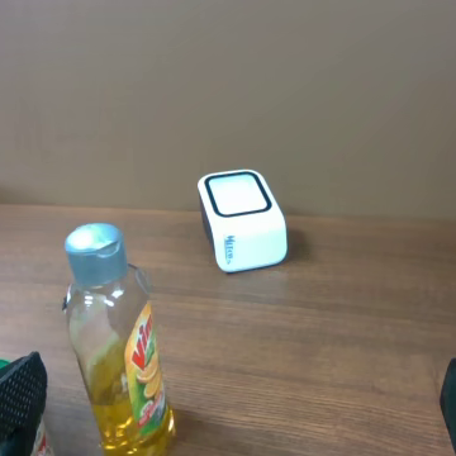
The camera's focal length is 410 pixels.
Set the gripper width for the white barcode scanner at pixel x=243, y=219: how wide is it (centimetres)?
9.4 cm
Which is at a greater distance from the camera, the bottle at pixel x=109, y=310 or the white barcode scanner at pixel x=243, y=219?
The white barcode scanner
